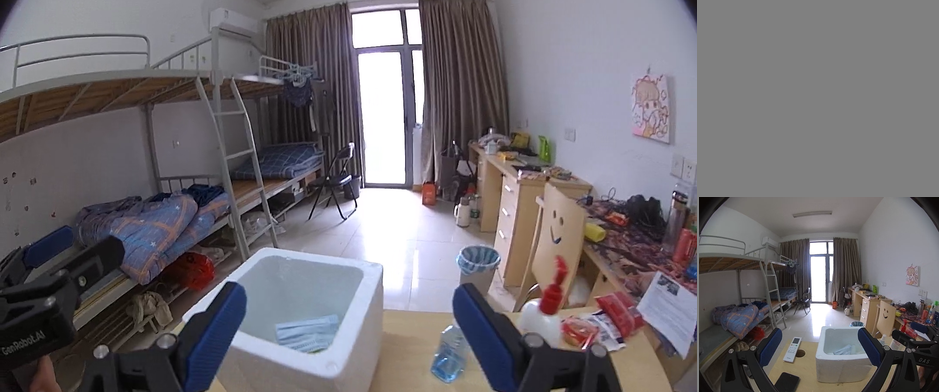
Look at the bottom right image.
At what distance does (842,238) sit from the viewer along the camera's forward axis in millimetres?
3004

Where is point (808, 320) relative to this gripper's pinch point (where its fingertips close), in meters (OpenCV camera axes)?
(-0.293, 0.453, 2.277)

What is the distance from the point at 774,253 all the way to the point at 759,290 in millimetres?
1718

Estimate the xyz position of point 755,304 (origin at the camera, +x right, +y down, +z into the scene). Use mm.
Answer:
(-1220, 51, 1458)

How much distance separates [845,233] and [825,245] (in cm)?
102.0

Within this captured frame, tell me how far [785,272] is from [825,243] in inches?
80.89

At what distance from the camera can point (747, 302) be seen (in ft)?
6.049

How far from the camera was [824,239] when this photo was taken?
312.7 cm

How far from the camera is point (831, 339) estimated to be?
355 millimetres

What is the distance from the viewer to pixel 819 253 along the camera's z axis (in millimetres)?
3404

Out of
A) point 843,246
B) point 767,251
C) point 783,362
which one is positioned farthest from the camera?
point 843,246

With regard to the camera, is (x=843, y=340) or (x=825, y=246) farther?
(x=825, y=246)

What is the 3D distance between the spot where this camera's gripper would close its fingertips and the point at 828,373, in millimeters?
206

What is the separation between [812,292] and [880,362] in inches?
148.52

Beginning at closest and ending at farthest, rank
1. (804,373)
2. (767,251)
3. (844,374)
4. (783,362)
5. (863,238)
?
(844,374) → (804,373) → (783,362) → (767,251) → (863,238)

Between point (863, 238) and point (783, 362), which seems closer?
point (783, 362)

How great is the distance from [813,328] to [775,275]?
1.402 metres

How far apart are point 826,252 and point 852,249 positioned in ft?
3.494

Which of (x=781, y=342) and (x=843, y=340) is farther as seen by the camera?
(x=781, y=342)

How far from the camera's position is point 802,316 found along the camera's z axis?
2.638 metres

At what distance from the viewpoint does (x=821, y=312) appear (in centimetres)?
289.9

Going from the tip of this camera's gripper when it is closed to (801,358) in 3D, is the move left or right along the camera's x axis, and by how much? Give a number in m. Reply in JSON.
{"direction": "left", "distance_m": 0.084}

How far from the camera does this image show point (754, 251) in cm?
136.1

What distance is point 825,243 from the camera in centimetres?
328.7

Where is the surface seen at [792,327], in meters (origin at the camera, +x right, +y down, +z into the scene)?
(-0.619, 0.595, 1.992)

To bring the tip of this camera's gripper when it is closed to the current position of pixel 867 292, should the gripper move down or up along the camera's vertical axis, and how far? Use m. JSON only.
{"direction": "up", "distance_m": 0.252}

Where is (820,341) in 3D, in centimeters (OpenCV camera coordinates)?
(0.1, 12.5, 27.2)
